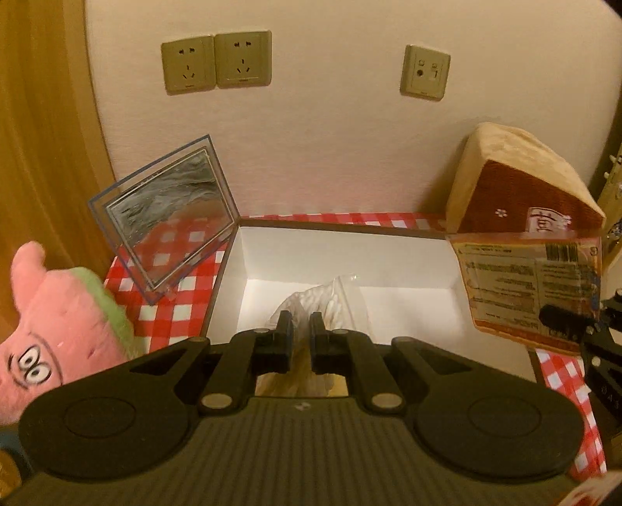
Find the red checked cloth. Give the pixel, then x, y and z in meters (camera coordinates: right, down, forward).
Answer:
[163, 311], at (-0.200, 0.093, 0.380)

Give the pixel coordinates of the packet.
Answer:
(529, 288)

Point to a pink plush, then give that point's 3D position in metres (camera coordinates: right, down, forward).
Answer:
(58, 331), at (-0.230, 0.079, 0.193)

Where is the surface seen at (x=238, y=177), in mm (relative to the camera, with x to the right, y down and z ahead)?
(-114, -125, 501)

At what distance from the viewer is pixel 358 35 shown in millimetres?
348

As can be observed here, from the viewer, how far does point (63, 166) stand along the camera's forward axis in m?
0.299

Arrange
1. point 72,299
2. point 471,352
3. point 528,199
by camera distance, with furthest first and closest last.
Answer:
point 471,352
point 528,199
point 72,299

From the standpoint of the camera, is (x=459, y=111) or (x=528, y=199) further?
(x=459, y=111)

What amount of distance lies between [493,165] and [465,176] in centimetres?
10.6

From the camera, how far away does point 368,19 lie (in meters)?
0.329

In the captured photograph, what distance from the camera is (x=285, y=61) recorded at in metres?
0.373

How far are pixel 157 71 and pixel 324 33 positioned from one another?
264mm

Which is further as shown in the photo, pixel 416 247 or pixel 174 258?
pixel 174 258

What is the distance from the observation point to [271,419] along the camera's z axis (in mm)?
54

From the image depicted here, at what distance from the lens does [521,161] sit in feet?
0.974

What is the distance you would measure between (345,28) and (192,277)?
452 millimetres

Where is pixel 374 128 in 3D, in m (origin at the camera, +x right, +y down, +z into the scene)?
(0.124, -0.204, 0.458)

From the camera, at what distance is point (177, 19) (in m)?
0.302

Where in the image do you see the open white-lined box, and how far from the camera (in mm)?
(350, 253), 382 mm

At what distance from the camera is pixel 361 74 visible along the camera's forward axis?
1.289ft

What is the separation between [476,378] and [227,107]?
46.6 cm
